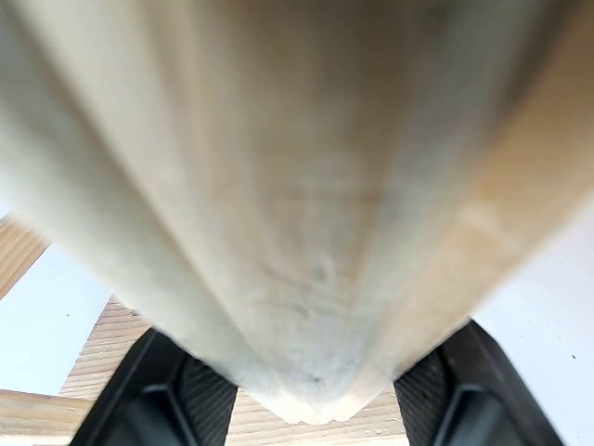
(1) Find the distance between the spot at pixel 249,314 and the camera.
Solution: 0.051 meters.
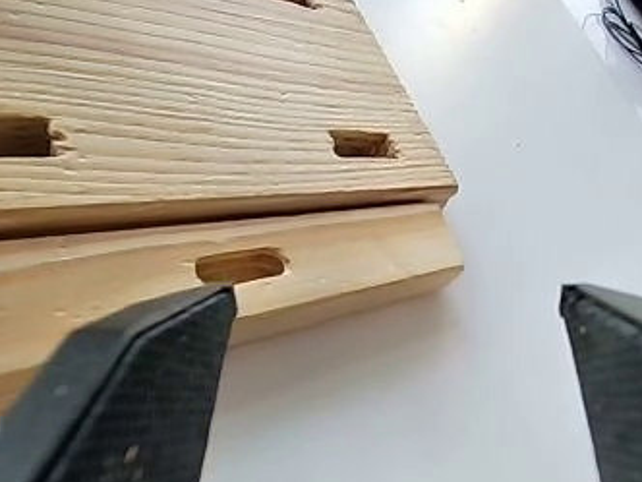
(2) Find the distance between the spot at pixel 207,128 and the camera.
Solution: 0.198 meters.
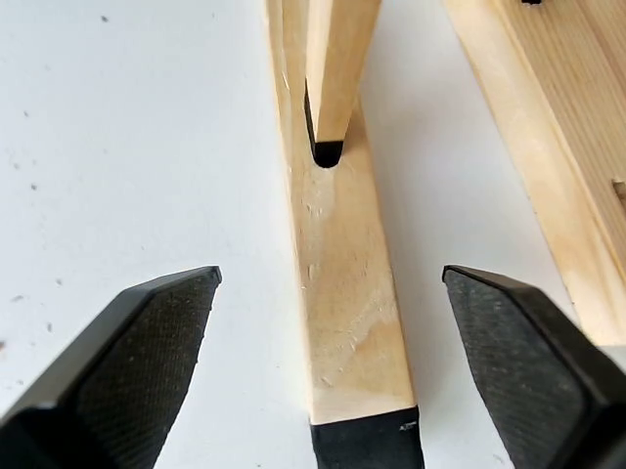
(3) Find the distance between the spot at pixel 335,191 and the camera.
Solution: 0.101 meters.
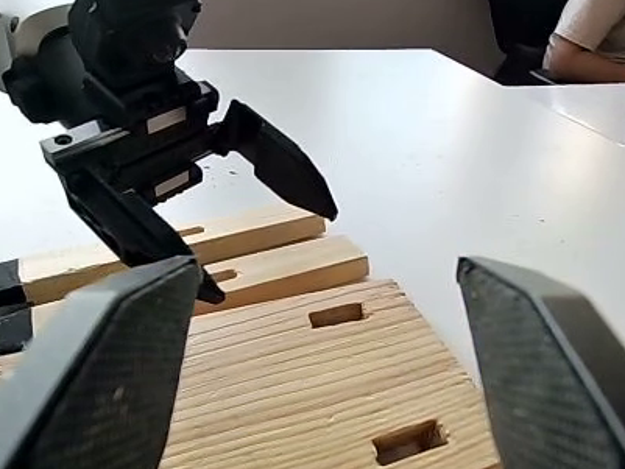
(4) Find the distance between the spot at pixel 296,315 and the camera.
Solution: 0.273 meters.
